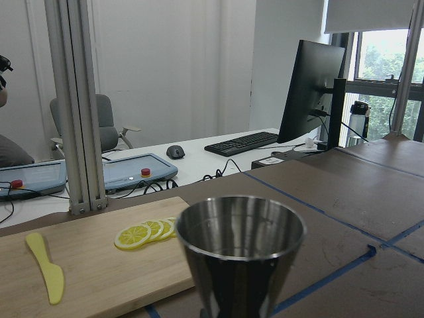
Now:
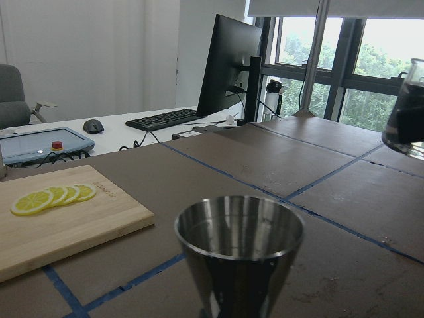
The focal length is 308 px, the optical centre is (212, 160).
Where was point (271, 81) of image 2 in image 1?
[356, 102]
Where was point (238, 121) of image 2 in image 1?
[318, 144]
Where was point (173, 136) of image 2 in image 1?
[253, 162]
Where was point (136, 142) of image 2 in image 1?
[218, 171]
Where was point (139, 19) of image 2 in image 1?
[215, 45]
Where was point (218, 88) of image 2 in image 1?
[299, 113]
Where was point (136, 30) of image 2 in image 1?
[212, 56]
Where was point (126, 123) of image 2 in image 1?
[205, 148]
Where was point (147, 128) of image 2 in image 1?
[225, 153]
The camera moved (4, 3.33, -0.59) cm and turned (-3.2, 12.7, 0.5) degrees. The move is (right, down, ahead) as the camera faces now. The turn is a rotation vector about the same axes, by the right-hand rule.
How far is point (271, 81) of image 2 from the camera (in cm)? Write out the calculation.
Match in image 1: (356, 102)
Lens distortion: small
Without the rotation = (356, 102) rotated by (3.2, -12.7, -0.5) degrees = (280, 88)
Disparity in x = 280 - 271 = 9 px, too small to triangulate
Estimated depth: about 133.6 cm
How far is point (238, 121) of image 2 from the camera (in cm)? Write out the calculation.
Match in image 1: (318, 144)
Lens distortion: small
Without the rotation = (318, 144) rotated by (3.2, -12.7, -0.5) degrees = (246, 127)
Disparity in x = 246 - 238 = 8 px, too small to triangulate
Estimated depth: about 149.0 cm
